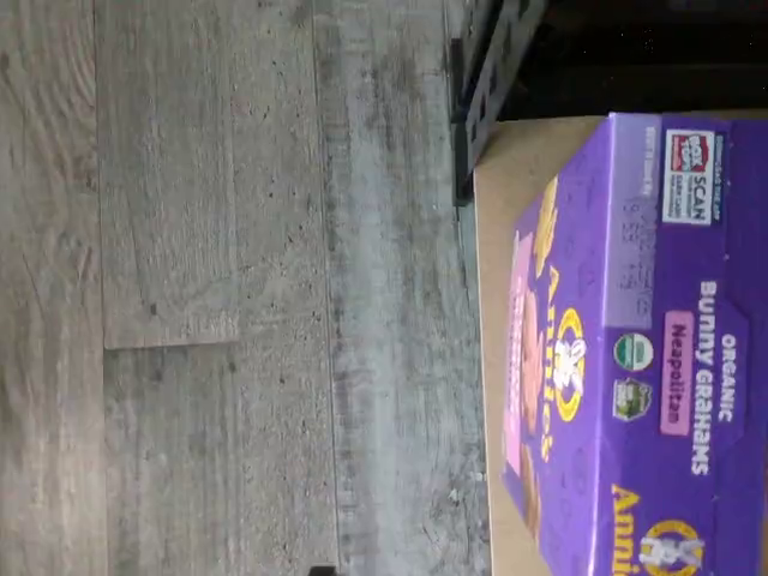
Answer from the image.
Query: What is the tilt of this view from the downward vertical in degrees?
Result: 5 degrees
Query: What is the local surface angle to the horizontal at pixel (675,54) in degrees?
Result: 38 degrees
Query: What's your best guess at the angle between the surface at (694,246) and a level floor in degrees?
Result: 3 degrees
